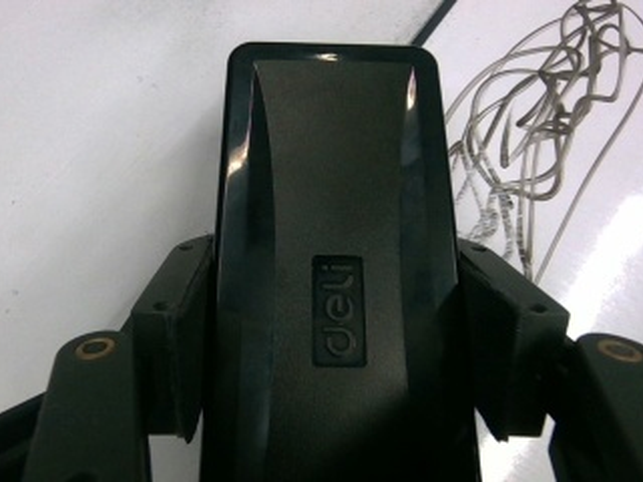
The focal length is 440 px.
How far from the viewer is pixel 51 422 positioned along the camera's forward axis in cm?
4.8

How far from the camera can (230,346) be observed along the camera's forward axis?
0.074m

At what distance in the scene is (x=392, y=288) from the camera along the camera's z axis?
7.9cm

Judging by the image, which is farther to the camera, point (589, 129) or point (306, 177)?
point (589, 129)

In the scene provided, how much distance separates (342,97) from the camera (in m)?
0.089

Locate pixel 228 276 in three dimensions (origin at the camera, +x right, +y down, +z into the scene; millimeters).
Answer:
(-17, 6, 78)

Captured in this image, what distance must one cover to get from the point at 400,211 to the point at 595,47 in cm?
10.9

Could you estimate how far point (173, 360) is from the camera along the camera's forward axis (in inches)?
2.53

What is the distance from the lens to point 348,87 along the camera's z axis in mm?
90

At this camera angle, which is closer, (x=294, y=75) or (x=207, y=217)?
(x=294, y=75)

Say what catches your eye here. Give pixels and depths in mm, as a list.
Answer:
- scribble [537,129]: 135 mm
- black eraser [330,250]: 80 mm

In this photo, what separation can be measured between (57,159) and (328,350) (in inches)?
4.52

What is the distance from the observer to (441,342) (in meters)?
0.077

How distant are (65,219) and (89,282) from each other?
0.88 inches

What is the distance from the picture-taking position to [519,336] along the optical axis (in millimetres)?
66

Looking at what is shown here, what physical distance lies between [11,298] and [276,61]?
10.4 cm

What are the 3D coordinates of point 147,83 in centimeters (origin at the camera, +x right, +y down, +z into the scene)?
(-5.9, -5.3, 14.3)

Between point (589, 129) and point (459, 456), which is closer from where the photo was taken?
point (459, 456)
